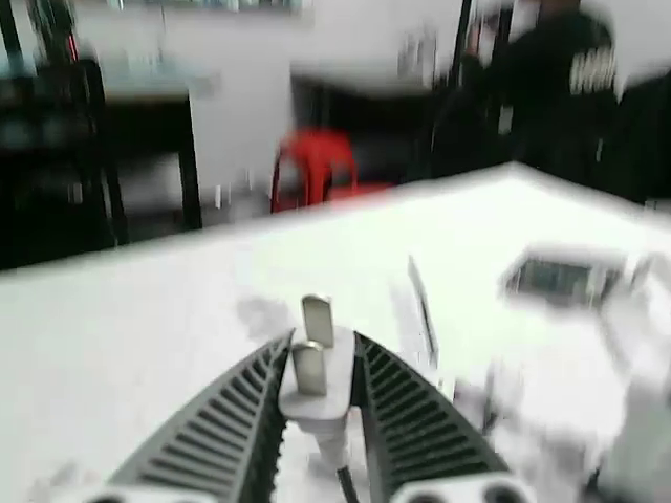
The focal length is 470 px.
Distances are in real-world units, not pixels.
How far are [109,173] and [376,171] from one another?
1.24 m

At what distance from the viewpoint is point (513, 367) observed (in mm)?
334

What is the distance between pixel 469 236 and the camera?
53.4cm

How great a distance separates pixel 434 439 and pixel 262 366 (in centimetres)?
4.1

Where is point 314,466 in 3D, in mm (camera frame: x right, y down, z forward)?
(-12, 114, 253)

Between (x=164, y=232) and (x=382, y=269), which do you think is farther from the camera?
(x=164, y=232)

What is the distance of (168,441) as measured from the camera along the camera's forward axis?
3.29 inches

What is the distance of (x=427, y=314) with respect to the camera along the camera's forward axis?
389 mm

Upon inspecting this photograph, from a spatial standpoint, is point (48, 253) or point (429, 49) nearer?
point (48, 253)

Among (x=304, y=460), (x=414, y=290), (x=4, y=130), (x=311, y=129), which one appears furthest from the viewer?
(x=311, y=129)

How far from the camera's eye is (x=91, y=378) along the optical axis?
1.005ft

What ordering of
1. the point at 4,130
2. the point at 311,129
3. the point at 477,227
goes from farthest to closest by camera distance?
the point at 311,129
the point at 4,130
the point at 477,227

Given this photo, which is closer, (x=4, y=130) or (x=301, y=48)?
(x=4, y=130)

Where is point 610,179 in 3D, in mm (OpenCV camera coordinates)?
(755, -200, 1308)

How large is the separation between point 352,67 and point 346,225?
1.59 m

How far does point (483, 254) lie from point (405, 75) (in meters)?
1.61

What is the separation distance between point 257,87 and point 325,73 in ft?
0.89

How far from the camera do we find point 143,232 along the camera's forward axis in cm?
171.2

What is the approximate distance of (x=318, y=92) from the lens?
1.92m

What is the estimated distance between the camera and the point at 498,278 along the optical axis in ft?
1.48

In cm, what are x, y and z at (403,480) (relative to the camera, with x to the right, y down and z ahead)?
(1.1, 3.7, 7.8)

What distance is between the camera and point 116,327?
356mm

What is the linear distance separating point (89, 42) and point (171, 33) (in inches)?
10.04
